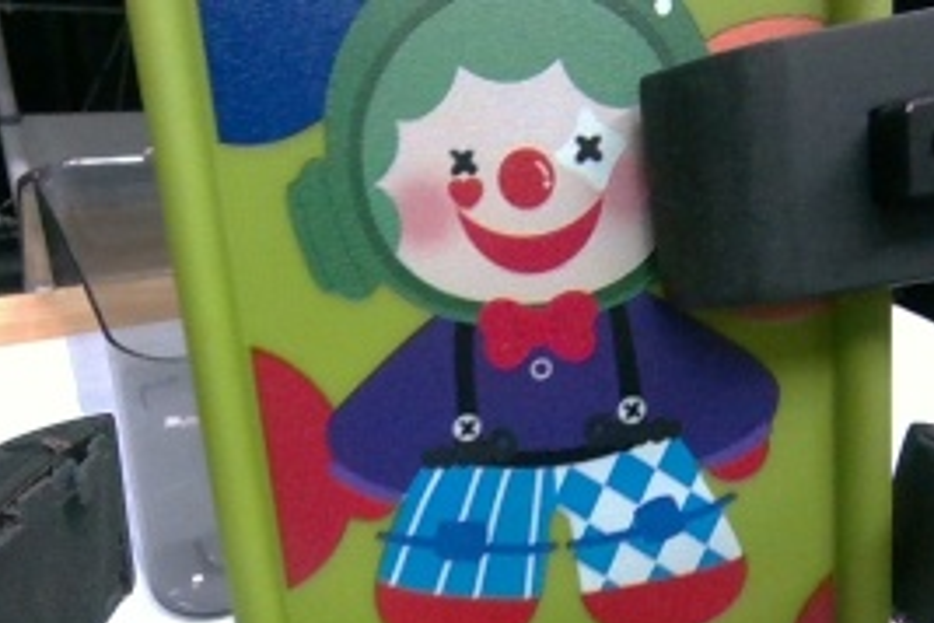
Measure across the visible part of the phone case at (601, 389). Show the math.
Real size: about 6.7 cm
Edge pixels: (203, 413), (888, 372)
Size in pixels = sqrt((888 - 203)^2 + (413 - 372)^2) = 686 px
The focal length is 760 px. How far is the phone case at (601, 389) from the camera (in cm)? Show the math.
Depth = focal length * real size / size in pixels = 760 * 6.7 / 686 = 7.4 cm
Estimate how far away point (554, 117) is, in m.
0.069
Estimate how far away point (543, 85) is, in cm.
6.9
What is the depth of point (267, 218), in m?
0.072
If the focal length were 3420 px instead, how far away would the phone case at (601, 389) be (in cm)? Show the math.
Depth = focal length * real size / size in pixels = 3420 * 6.7 / 686 = 33.4 cm
